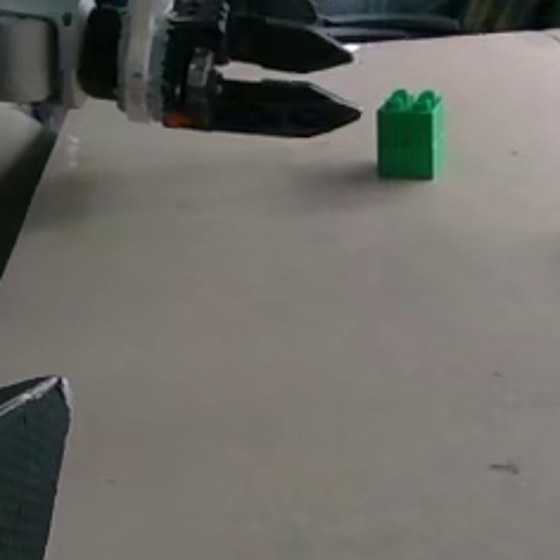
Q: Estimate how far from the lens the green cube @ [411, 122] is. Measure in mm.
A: 484 millimetres
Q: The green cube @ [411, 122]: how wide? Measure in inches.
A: 1.4 inches
